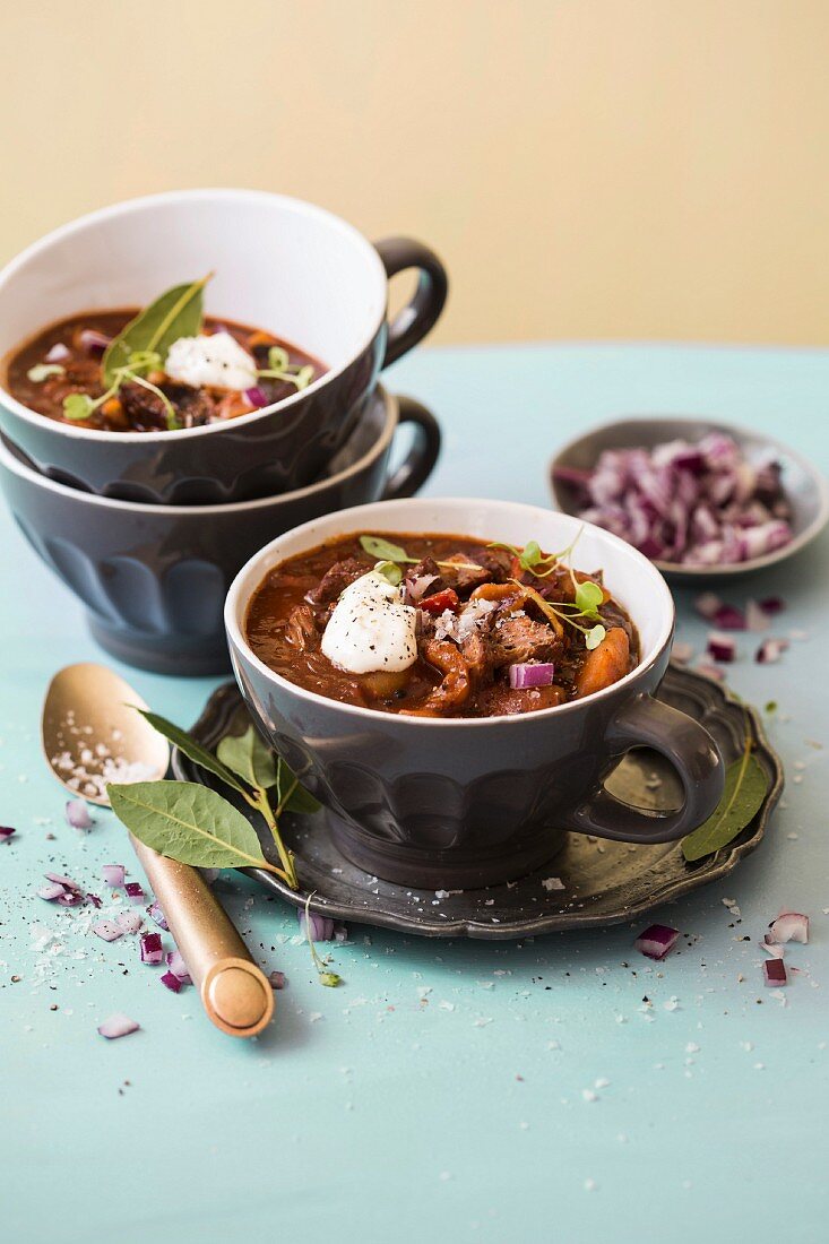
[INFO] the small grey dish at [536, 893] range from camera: 0.58 metres
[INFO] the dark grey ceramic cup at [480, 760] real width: 0.13 metres
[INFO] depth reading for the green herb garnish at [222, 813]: 0.58 metres
